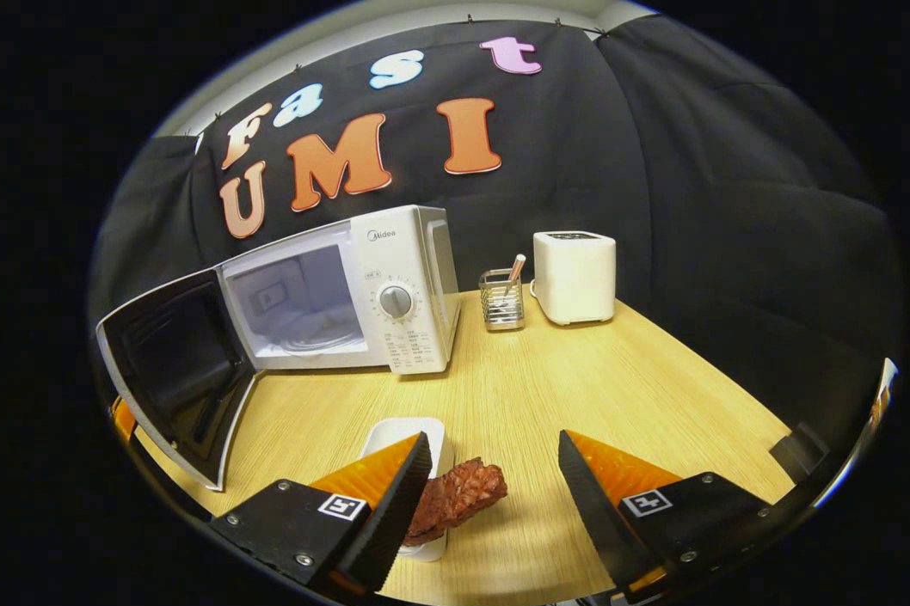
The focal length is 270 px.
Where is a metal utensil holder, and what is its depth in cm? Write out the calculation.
Pixel: (501, 293)
Edges: (481, 301), (522, 297)
Size in the image = √((522 - 481)² + (301 - 297)²) = 41 px
Physical size ≈ 7.1 cm
Depth = focal length × physical size / size in the image = 270 × 7.1 / 41 = 46.8 cm
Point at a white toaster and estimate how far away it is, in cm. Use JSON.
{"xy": [574, 254], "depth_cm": 38.2}
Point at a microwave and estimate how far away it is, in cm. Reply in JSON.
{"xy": [383, 295], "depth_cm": 29.4}
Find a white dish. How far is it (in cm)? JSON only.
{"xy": [390, 431], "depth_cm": 20.3}
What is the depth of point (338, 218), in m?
0.649
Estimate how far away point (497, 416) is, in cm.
26.9
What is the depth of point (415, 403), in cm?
30.5
